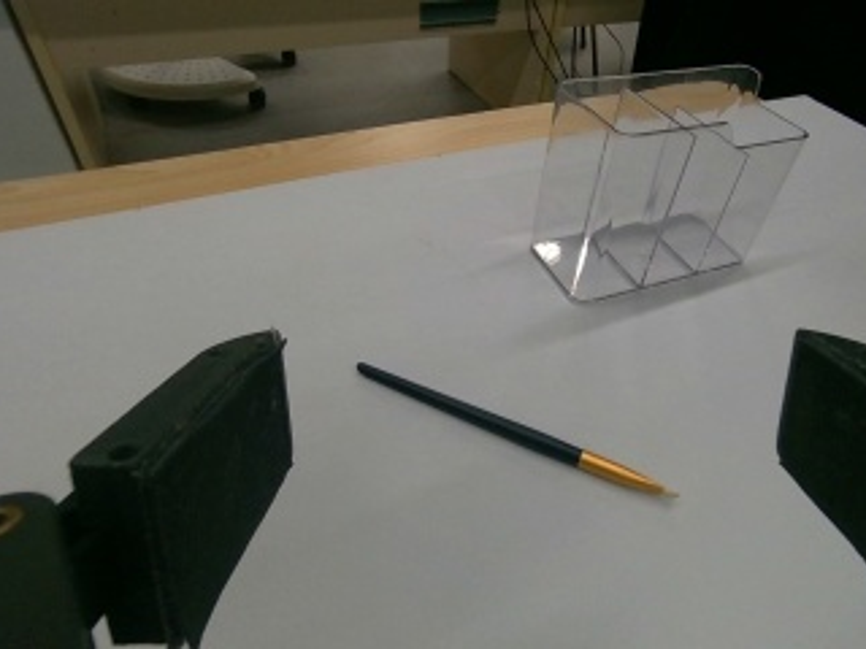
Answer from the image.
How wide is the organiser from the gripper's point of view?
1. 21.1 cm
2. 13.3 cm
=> 2.
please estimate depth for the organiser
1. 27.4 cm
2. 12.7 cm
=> 1.
